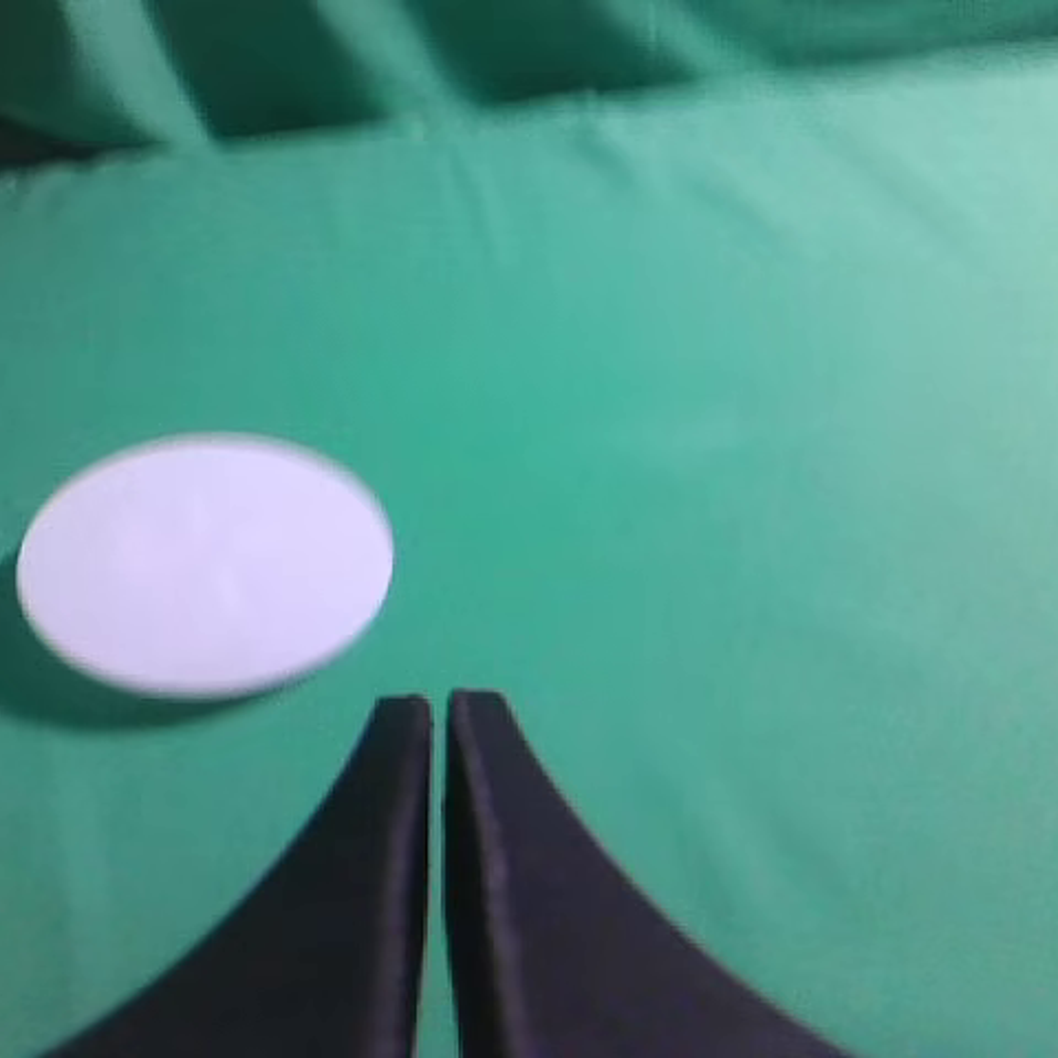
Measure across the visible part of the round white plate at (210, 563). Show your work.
True size ≈ 11.6 cm
Opposite edges: (18, 566), (391, 566)
Size in pixels = 391 - 18 = 373 px
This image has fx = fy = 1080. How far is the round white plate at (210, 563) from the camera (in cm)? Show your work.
Depth = focal length × true size / size in pixels = 1080 × 11.6 / 373 = 33.6 cm
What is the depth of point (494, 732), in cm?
10.5
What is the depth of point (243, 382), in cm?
44.7
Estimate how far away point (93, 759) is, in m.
0.293
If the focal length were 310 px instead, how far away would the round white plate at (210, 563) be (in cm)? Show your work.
Depth = focal length × true size / size in pixels = 310 × 11.6 / 373 = 9.6 cm
